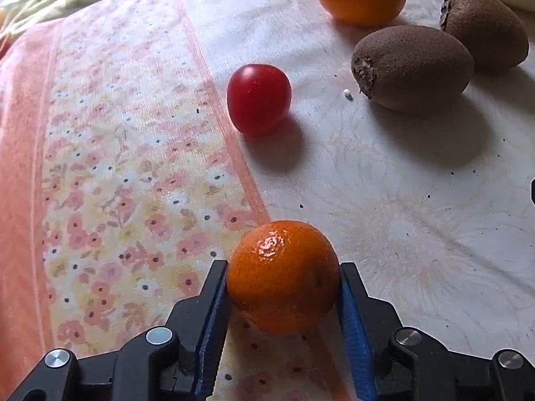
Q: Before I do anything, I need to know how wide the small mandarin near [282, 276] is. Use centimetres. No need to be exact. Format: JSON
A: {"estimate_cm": 3}
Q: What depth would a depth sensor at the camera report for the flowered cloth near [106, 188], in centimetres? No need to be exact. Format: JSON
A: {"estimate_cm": 15}
